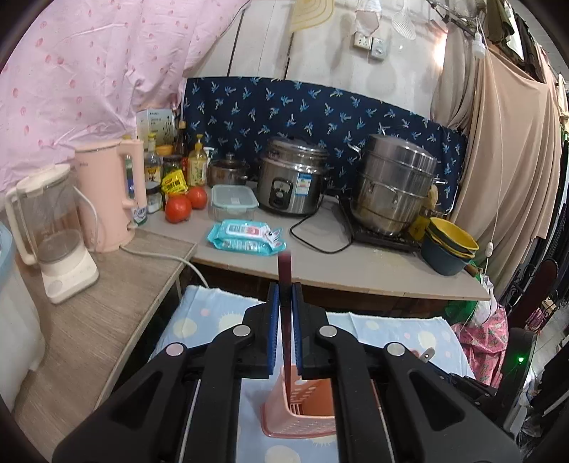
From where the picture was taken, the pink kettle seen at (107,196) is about 14 in away.
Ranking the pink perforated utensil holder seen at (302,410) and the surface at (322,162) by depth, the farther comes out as the surface at (322,162).
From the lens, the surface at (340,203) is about 37 in away.
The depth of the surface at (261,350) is 3 in.
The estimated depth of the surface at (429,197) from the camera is 29 in.
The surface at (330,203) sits 40 in from the camera.
